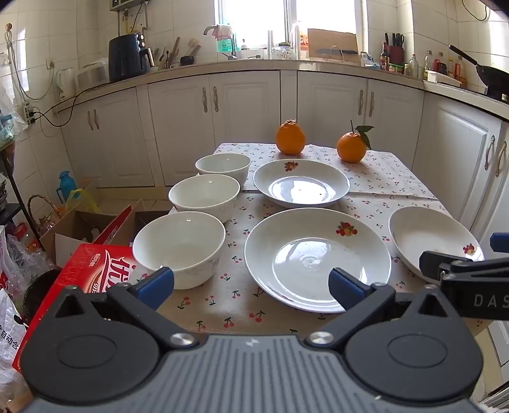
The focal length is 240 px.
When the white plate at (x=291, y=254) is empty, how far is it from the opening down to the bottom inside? About 2.7 centimetres
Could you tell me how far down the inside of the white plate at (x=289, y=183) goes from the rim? About 2.8 centimetres
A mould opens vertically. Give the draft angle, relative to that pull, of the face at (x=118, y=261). About 88 deg
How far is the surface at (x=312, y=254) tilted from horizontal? About 1 deg
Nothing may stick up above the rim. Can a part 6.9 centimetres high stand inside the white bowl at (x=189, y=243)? No
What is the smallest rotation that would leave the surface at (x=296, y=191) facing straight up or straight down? About 2 deg
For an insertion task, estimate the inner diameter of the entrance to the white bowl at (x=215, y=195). About 10.5 centimetres
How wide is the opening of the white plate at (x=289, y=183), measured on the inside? About 17.2 centimetres
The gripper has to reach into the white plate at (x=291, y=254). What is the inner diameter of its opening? About 17.0 centimetres
